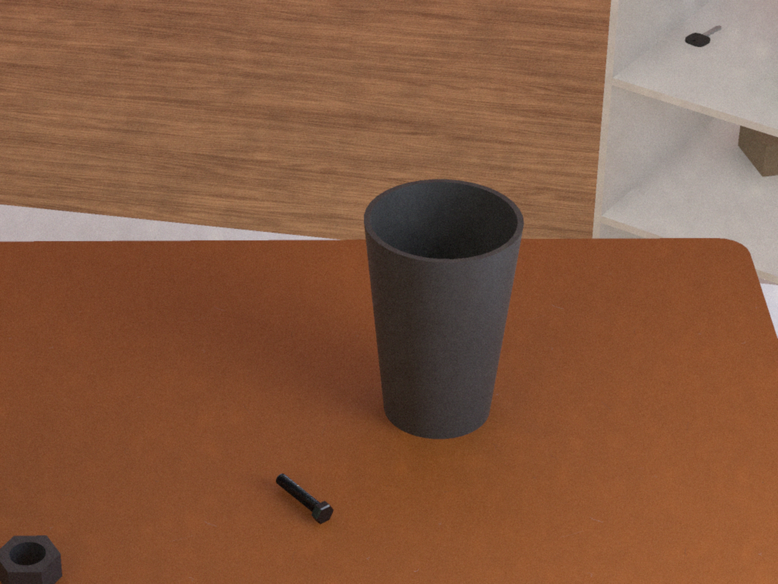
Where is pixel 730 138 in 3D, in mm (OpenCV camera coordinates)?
(372, -168, 2471)

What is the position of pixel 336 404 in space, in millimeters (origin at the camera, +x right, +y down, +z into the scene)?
(-26, 57, 1145)

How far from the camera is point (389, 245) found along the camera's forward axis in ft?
3.489

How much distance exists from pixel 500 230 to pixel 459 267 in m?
0.061

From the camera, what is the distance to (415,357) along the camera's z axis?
42.98 inches

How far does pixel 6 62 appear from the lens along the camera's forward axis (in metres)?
2.948

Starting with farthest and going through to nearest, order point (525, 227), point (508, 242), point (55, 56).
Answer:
point (55, 56), point (525, 227), point (508, 242)

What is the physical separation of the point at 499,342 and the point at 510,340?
9.0cm

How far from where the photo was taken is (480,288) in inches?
42.03

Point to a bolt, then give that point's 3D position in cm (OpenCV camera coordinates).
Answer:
[305, 499], at (-3.9, 9.8, 107.0)

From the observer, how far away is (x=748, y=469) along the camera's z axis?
1.106m

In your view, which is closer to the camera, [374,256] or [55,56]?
[374,256]

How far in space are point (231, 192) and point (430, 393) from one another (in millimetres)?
1600

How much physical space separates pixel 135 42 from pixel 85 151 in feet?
0.964

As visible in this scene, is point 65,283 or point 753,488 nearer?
point 753,488

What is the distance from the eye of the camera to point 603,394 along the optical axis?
1157 millimetres

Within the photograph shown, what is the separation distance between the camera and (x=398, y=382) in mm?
1109

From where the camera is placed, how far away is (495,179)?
2.720 meters

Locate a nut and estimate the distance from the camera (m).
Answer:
[30, 560], 1.035 m
